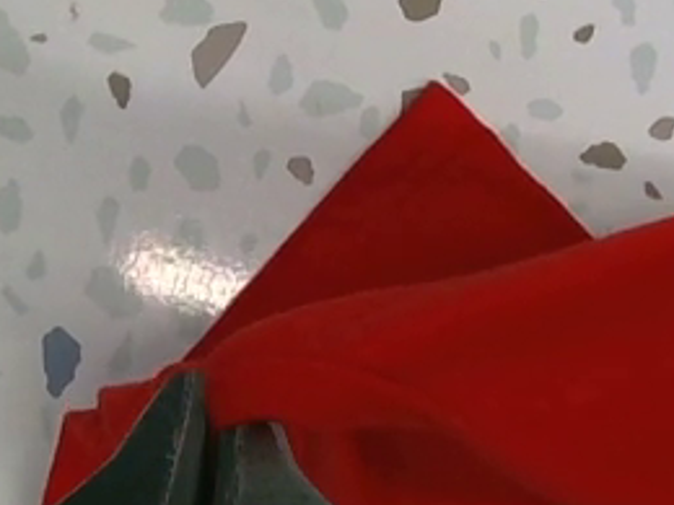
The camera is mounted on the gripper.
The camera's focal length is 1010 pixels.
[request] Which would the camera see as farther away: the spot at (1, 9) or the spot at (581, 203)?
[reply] the spot at (581, 203)
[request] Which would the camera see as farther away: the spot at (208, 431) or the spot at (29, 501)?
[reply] the spot at (29, 501)
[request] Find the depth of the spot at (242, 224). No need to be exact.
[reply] 343 millimeters
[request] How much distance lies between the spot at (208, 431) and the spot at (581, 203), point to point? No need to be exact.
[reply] 289 millimeters
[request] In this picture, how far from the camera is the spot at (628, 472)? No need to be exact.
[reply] 353 millimeters
